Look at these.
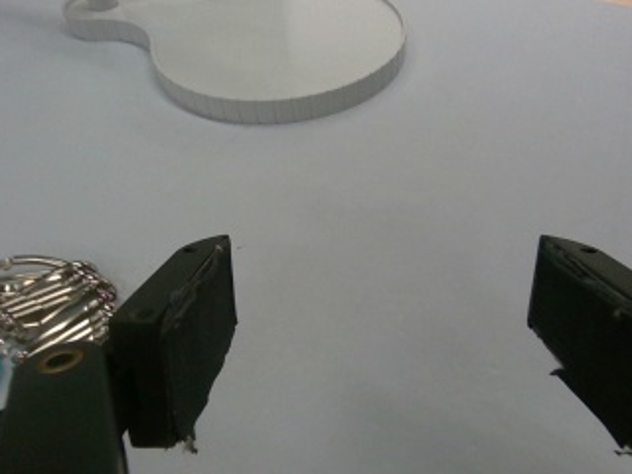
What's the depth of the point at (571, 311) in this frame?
Approximately 75 mm.
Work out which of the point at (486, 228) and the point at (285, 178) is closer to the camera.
the point at (486, 228)
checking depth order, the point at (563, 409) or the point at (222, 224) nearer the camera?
It's the point at (563, 409).
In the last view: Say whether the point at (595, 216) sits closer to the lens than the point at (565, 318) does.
no
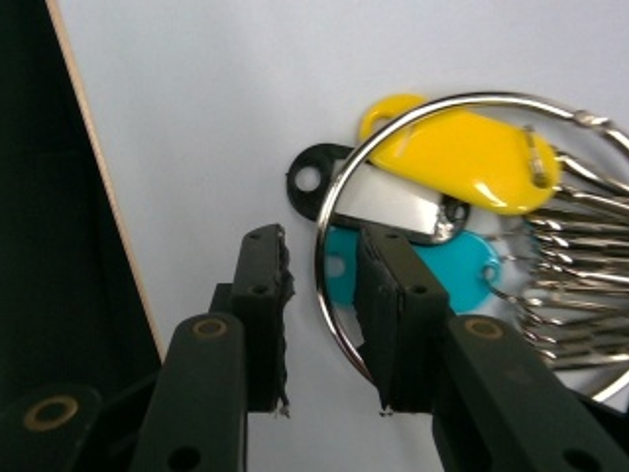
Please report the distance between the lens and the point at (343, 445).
Maybe 123 mm.
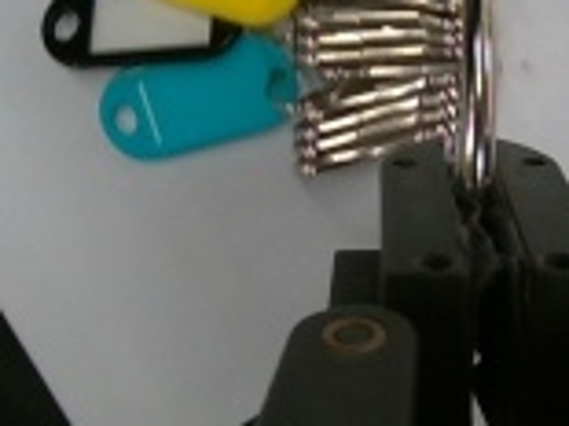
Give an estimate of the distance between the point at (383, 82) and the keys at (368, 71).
They're about 4 mm apart.
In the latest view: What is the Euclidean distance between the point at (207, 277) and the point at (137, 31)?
roughly 60 mm
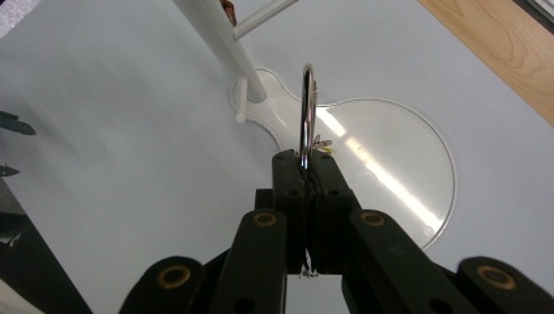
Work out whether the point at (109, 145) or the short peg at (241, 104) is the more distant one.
The point at (109, 145), it's more distant.
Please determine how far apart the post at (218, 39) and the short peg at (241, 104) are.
Around 55 mm.
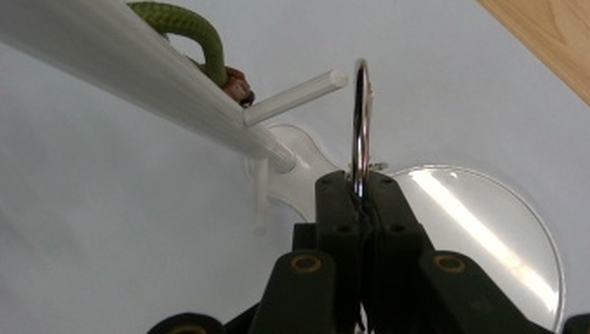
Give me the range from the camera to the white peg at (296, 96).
Somewhere near 143 mm.
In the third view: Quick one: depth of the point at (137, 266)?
It's 202 mm away.
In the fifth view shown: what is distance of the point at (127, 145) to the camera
Depth: 328 mm.
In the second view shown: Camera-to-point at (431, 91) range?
115 mm or so.
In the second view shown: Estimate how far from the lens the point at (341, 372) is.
It's about 121 mm away.
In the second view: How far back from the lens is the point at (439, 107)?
About 107 mm.
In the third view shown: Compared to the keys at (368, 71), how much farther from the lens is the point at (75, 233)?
37 mm more distance.
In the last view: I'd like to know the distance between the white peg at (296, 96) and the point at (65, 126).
About 279 mm, straight-line.
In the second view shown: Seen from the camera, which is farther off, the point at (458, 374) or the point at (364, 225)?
Looks like the point at (364, 225).
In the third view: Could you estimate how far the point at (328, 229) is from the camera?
185 mm or so.
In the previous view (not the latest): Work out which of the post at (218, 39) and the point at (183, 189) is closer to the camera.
The post at (218, 39), I think.
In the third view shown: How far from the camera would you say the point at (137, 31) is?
It's 186 mm away.
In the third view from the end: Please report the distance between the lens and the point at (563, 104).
The camera is 165 mm from the point at (563, 104).
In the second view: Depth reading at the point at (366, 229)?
Approximately 112 mm.
